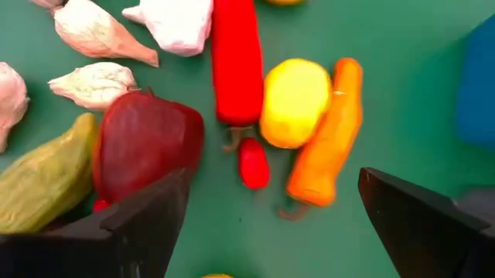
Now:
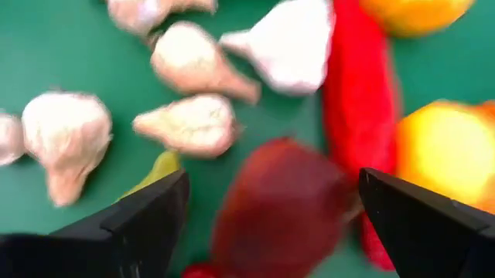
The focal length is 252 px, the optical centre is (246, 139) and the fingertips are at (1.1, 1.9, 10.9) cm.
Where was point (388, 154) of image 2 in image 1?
[254, 101]
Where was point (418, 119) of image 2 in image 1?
[274, 72]
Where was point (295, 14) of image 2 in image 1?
out of view
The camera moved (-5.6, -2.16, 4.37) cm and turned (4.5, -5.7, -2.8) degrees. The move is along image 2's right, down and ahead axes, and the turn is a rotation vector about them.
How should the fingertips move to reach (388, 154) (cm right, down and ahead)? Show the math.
In image 1: (254, 101)
Lens distortion: small
Without the rotation = (254, 101) rotated by (-4.5, 5.7, 2.8) degrees = (280, 122)
Disparity in x = 280 - 388 = -108 px
Pixels from centre = 280 - 246 = 34 px
Depth = (focal length × move right - pixels from centre × move ahead) / disparity = (252 × (-5.6) - 34 × 4.37) / (-108) = (-1411.2 - 148.58) / (-108) = -1559.78 / (-108) = 14.4 cm
Right of the camera = (x - centre x) × depth / focal length = (388 - 246) × 14.4 / 252 = 8.1 cm
Down from the camera = (y - centre y) × depth / focal length = (154 - 139) × 14.4 / 252 = 0.9 cm
From the fingertips = (right, down, depth) - fingertips = (8.1, 0.9, 14.4) - (1.1, 1.9, 10.9) = (7.0, -1.0, 3.5) cm
Between the fingers? no
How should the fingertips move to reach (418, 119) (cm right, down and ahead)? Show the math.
In image 1: (274, 72)
Lens distortion: small
Without the rotation = (274, 72) rotated by (-4.5, 5.7, 2.8) degrees = (302, 94)
Disparity in x = 302 - 418 = -116 px
Pixels from centre = 302 - 246 = 56 px
Depth = (focal length × move right - pixels from centre × move ahead) / disparity = (252 × (-5.6) - 56 × 4.37) / (-116) = (-1411.2 - 244.72) / (-116) = -1655.92 / (-116) = 14.3 cm
Right of the camera ≈ 9.9 cm
Down from the camera ≈ -1.2 cm
From the fingertips = (right, down, depth) - fingertips = (9.9, -1.2, 14.3) - (1.1, 1.9, 10.9) = (8.8, -3.1, 3.4) cm
Between the fingers? no
